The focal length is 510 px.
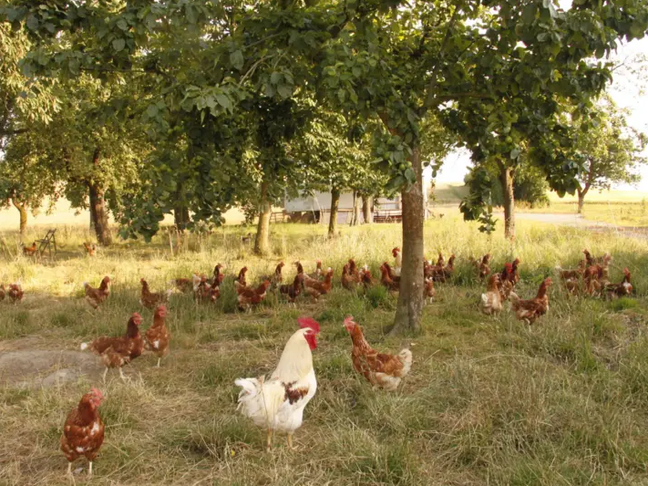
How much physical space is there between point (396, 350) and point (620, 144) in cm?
1589

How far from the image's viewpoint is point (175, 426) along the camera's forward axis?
4.00 metres

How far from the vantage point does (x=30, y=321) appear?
7.37m

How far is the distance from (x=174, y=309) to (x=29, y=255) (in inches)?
344

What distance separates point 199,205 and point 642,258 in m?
9.86

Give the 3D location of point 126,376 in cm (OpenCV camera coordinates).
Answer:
(-209, 141, 534)

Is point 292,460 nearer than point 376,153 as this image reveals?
Yes

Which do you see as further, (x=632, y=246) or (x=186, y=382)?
(x=632, y=246)

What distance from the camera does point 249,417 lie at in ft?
12.6

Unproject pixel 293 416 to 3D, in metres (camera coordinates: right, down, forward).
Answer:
(-0.22, 1.26, 3.71)

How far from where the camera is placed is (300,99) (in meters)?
7.23

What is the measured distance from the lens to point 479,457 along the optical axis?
11.7 feet

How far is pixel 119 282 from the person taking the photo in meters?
10.2

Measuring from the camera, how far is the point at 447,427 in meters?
3.95

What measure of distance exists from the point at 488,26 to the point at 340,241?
28.9 feet

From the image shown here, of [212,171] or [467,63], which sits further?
[467,63]

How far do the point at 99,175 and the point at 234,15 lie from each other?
484 inches

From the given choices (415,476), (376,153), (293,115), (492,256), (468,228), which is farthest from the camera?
(468,228)

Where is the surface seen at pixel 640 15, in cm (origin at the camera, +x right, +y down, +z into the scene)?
(245, -176, 403)

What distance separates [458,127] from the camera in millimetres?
6330

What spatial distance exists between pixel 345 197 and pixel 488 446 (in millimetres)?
34722

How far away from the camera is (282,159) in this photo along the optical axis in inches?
249

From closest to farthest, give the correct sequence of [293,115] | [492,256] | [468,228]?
[293,115], [492,256], [468,228]
